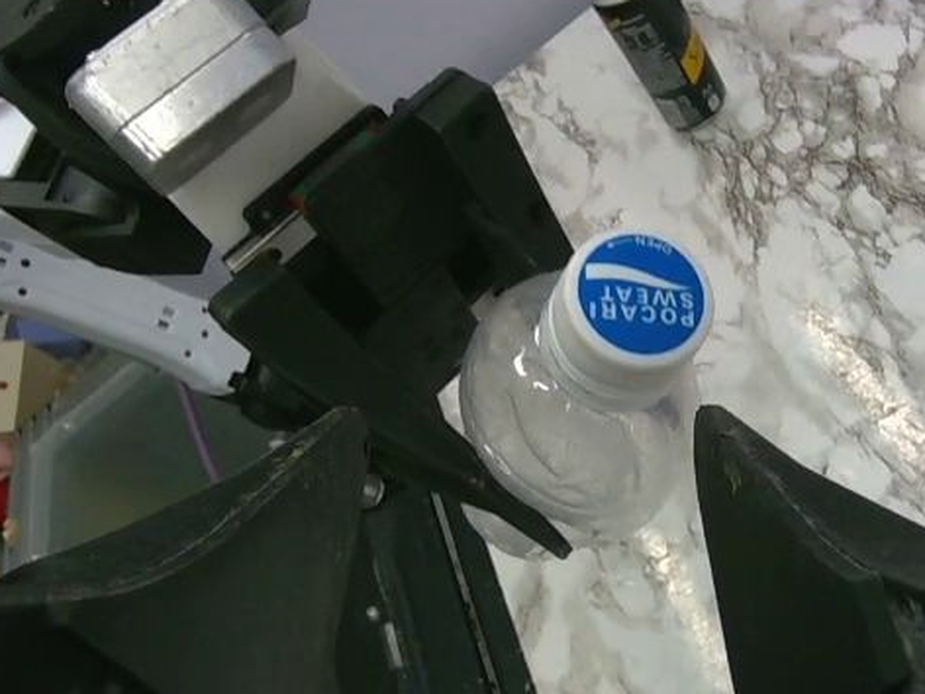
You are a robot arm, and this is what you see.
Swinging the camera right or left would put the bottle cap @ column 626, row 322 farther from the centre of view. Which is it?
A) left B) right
A) left
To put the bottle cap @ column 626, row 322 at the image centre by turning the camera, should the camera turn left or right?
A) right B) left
A) right
